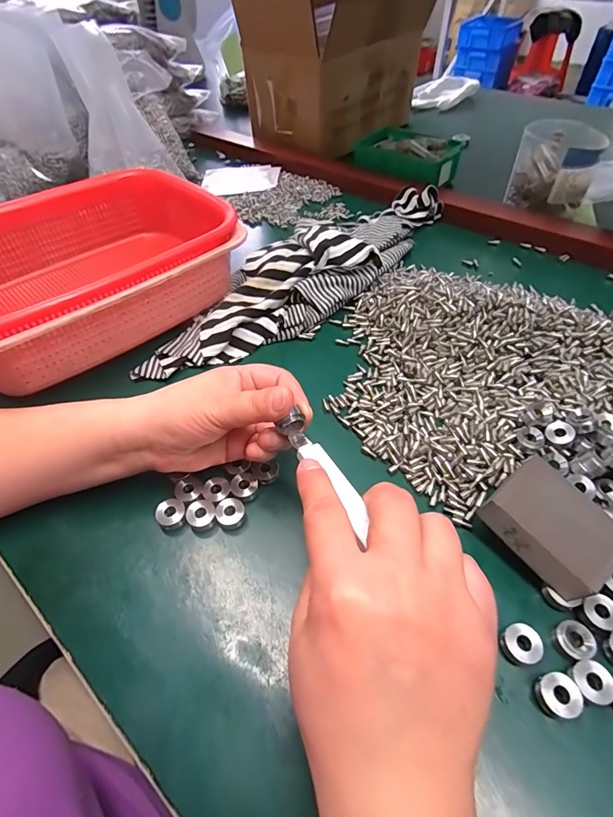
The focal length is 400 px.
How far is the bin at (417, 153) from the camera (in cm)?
62.6
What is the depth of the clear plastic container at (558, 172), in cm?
54.0
